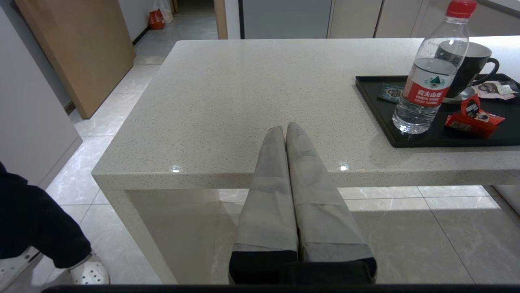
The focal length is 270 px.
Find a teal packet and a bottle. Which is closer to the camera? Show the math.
Teal packet: pixel (391, 92), depth ≈ 61.1 cm
Bottle: pixel (441, 53), depth ≈ 40.0 cm
Compare the depths: 40.0 < 61.1
Closer: bottle
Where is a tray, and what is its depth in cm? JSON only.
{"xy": [441, 136], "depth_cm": 49.3}
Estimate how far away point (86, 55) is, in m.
2.28
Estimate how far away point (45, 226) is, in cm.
104.0
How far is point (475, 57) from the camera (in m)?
0.52
